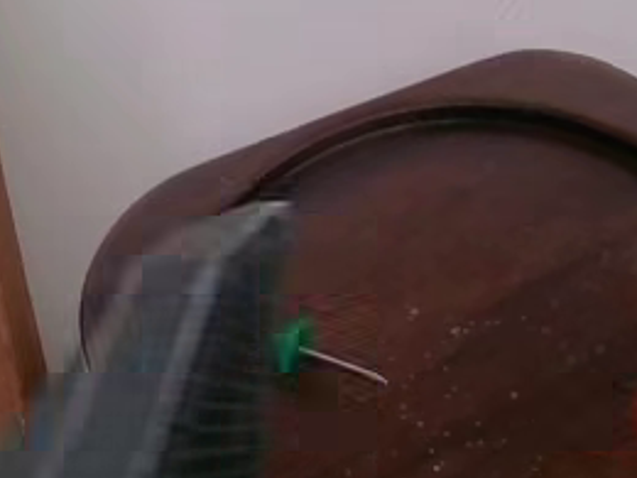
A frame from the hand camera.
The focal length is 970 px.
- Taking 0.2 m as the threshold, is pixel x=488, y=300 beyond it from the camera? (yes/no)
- no
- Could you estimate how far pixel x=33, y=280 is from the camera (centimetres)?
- 14.4 cm
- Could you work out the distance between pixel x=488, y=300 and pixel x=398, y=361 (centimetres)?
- 1.6 cm
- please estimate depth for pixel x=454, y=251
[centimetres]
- 13.9 cm
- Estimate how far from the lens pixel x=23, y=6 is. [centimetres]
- 17.2 cm
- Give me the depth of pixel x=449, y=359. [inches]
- 5.2 in
